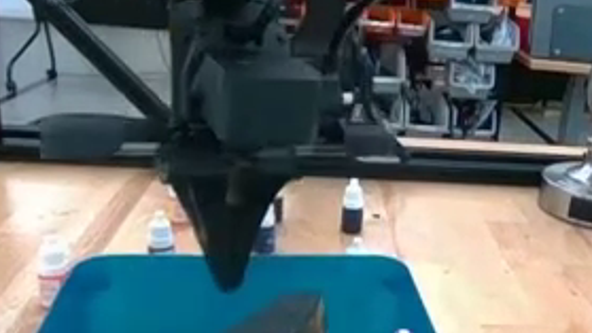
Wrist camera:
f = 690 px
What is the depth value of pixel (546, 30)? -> About 2.14m.
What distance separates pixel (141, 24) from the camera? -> About 3.60m.
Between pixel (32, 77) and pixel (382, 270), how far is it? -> About 4.77m.
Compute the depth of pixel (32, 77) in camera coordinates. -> About 4.80m.
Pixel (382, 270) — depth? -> About 0.41m.
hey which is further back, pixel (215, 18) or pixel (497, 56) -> Pixel (497, 56).
